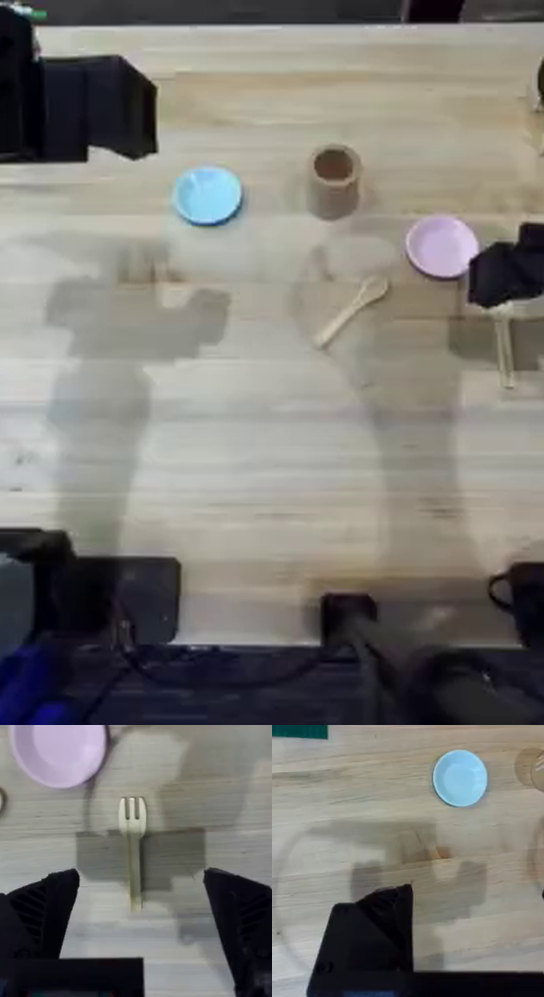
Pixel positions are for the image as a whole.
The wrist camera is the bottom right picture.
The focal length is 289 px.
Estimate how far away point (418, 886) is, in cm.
41.8
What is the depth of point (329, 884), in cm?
40.0
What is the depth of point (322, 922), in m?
0.400
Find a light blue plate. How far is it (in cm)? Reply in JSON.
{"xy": [461, 779], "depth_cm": 41.6}
